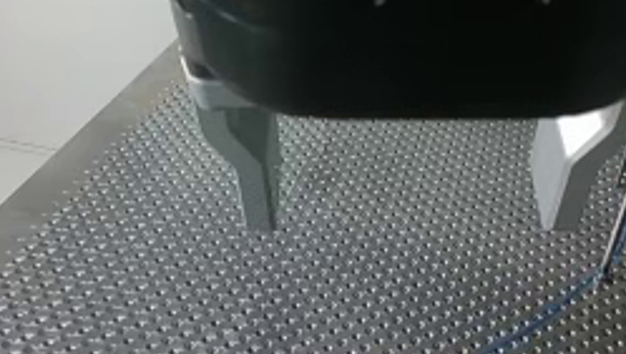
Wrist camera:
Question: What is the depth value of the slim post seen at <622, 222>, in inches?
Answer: approximately 27.0 in

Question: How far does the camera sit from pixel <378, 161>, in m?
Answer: approximately 0.875 m

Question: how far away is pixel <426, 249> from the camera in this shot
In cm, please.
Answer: approximately 74.8 cm

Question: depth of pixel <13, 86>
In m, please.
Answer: approximately 1.932 m

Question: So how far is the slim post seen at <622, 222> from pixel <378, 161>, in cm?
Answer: approximately 28.7 cm

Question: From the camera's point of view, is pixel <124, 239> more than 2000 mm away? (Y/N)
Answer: N

